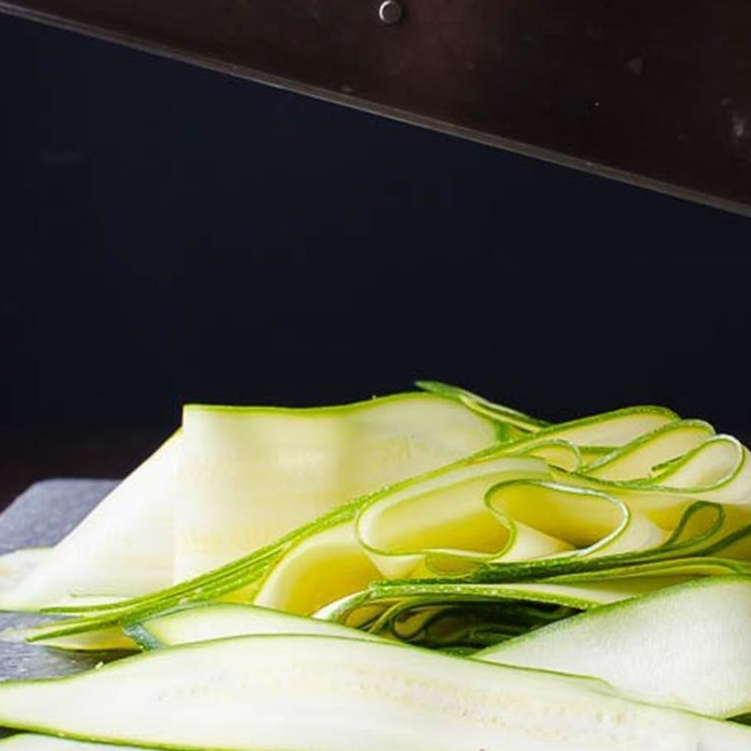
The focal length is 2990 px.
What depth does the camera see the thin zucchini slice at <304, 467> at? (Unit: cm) Approximately 59.5cm.
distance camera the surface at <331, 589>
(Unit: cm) Maybe 56.7cm.
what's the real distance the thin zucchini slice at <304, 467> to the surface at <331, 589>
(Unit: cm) Somewhere around 3.6cm.
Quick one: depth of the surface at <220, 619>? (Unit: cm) Maybe 53.5cm.
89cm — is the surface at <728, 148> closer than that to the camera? yes
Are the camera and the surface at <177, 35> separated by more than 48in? no
